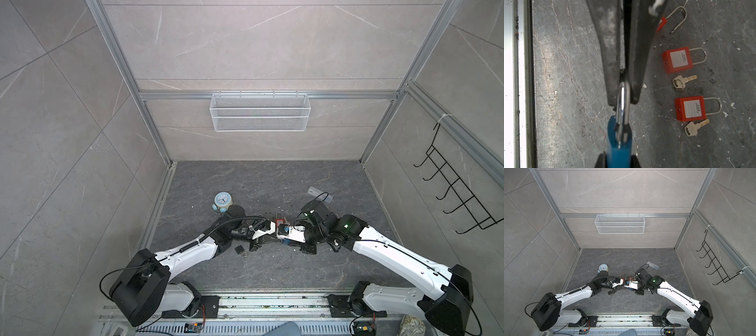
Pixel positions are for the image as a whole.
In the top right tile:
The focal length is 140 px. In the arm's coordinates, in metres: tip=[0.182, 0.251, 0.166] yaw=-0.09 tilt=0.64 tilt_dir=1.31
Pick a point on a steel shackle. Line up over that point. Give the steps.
Steel shackle: pixel (623, 96)
Where the gripper would land: (604, 126)
Gap right in the picture ≈ 0.001 m
Gap up in the picture ≈ 0.038 m
Picture right, in the arm's axes = (cos(yaw), sin(yaw)) = (cos(-0.09), sin(-0.09)) = (0.996, -0.090)
Picture up, in the arm's axes = (-sin(yaw), cos(yaw)) = (0.090, 0.996)
Move = gap right × picture right + gap up × picture up = 0.001 × (0.996, -0.090) + 0.038 × (0.090, 0.996) = (0.004, 0.038) m
New position = tip + move = (0.182, 0.251) + (0.004, 0.038) = (0.186, 0.289) m
Distance to move = √(0.004² + 0.038²) = 0.038 m
Lined up before moving (within 0.02 m)? 0.038 ≥ 0.02, so no
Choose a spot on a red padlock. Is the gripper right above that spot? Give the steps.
Red padlock: pixel (677, 60)
Where the gripper would land: (604, 126)
Gap right in the picture ≈ 0.131 m
Gap up in the picture ≈ 0.109 m
Picture right, in the arm's axes = (cos(yaw), sin(yaw)) = (cos(-0.09), sin(-0.09)) = (0.996, -0.090)
Picture up, in the arm's axes = (-sin(yaw), cos(yaw)) = (0.090, 0.996)
Move = gap right × picture right + gap up × picture up = 0.131 × (0.996, -0.090) + 0.109 × (0.090, 0.996) = (0.140, 0.097) m
New position = tip + move = (0.182, 0.251) + (0.140, 0.097) = (0.322, 0.348) m
Distance to move = √(0.140² + 0.097²) = 0.170 m
Lined up (within 0.02 m)? 0.170 ≥ 0.02, so no
